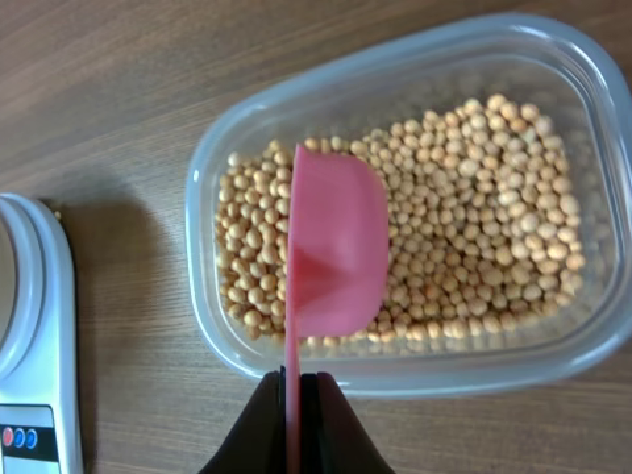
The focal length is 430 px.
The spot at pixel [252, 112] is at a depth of 17.4 centimetres.
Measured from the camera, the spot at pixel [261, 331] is 16.8 centimetres away.
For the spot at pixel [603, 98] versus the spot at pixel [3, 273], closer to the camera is the spot at pixel [603, 98].
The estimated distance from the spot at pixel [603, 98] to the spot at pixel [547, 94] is 2.8 centimetres.
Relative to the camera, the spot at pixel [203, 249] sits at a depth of 17.8 centimetres.
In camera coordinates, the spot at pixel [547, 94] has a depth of 14.9 centimetres.
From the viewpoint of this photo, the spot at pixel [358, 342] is 16.9 centimetres away.
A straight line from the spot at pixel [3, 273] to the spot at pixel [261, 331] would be 20.6 centimetres long.
